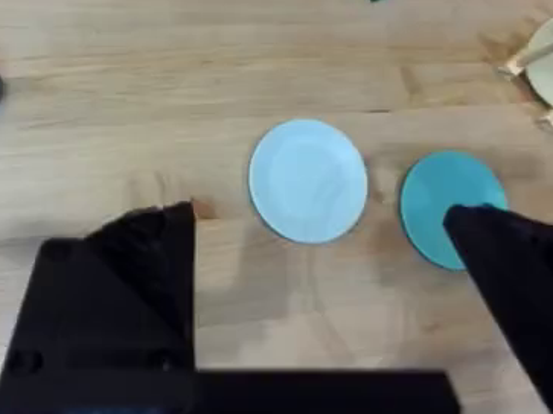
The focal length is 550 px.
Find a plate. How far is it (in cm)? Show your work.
Position in the image: (306, 178)
Opposite edges: (307, 119), (307, 242)
Span in pixels = 242 - 119 = 123 px
Physical span ~ 11.5 cm
Distance = focal length * physical span / span in pixels = 550 * 11.5 / 123 = 51.4 cm
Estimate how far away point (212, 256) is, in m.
0.484
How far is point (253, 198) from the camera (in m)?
0.496
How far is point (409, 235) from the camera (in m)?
0.520
